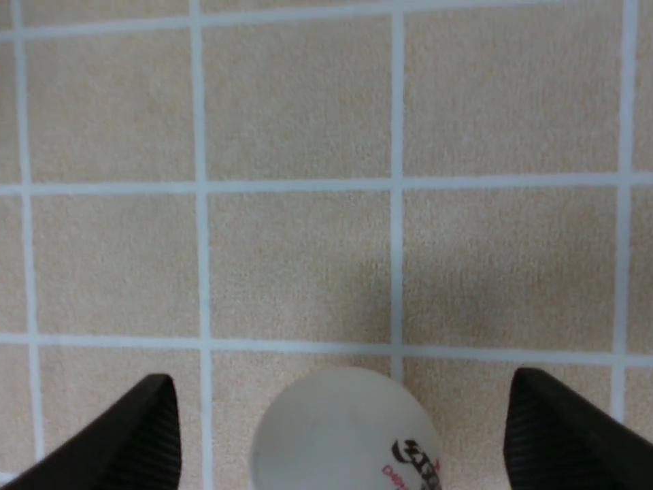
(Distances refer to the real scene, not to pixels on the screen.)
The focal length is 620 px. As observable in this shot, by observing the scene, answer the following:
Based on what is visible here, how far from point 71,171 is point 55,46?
0.031m

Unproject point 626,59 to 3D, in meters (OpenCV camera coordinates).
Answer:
(0.063, -0.039, 0.132)

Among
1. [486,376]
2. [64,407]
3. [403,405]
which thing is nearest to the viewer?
[403,405]

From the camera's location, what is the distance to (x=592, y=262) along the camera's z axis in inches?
5.33

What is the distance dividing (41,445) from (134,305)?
47 millimetres

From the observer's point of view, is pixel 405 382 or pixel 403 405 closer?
pixel 403 405

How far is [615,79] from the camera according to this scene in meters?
0.132

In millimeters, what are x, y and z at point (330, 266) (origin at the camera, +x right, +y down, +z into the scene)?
(1, 5, 146)

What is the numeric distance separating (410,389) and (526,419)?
1.62 inches

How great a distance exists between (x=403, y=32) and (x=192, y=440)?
11.1 cm

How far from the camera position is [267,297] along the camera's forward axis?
149 mm

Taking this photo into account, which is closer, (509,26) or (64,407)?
(509,26)

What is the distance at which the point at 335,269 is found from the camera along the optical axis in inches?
5.74

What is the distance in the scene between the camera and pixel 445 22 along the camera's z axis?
138mm

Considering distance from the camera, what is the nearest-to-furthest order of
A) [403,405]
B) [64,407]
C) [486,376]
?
[403,405]
[486,376]
[64,407]

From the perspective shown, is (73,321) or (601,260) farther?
(73,321)

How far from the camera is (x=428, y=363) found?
0.470 ft

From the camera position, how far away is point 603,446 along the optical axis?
8.5 cm

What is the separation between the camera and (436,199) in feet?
0.461

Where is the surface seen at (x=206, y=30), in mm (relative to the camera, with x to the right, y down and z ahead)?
(-29, -51, 148)

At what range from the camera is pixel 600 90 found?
0.437 ft

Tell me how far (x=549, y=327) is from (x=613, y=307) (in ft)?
0.045

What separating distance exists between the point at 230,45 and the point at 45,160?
0.056 meters
